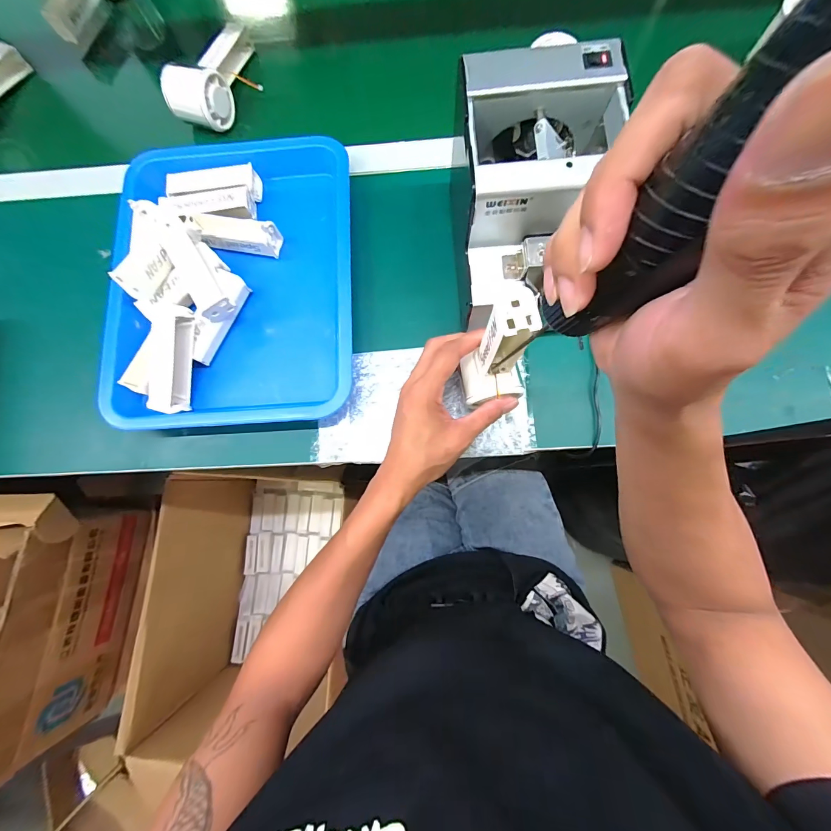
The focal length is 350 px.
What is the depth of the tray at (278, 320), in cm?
38.7
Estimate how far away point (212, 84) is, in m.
0.42
